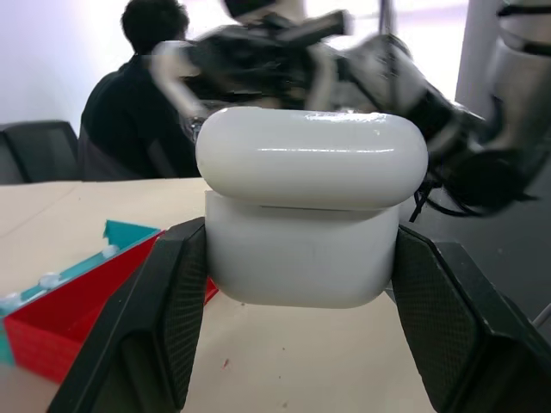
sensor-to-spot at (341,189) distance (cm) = 7.2
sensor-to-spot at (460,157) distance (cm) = 30.8
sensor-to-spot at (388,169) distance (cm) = 7.1
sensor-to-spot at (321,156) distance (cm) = 7.1
